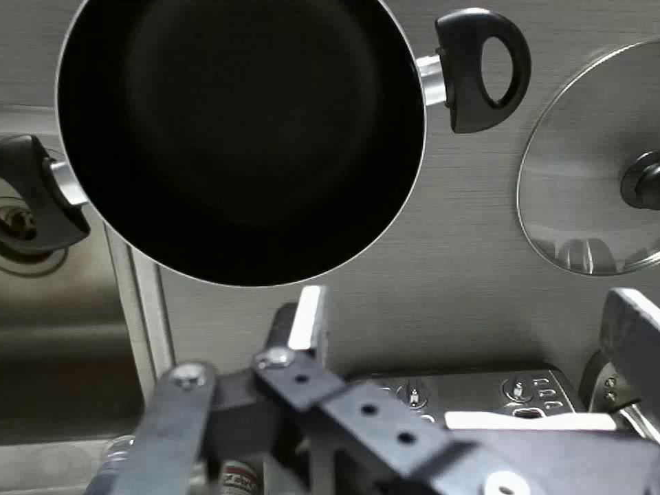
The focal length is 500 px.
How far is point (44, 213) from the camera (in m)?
0.359
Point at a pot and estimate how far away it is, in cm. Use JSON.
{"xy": [239, 105], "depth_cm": 42.6}
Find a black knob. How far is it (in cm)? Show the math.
Pixel: (655, 184)
Opposite edges: (655, 150), (655, 210)
Size in pixels = 210 - 150 = 60 px
True size ~ 5.7 cm
Depth = focal length * true size / size in pixels = 500 * 5.7 / 60 = 47.5 cm
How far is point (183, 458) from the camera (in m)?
0.087
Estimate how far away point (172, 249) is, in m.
0.414
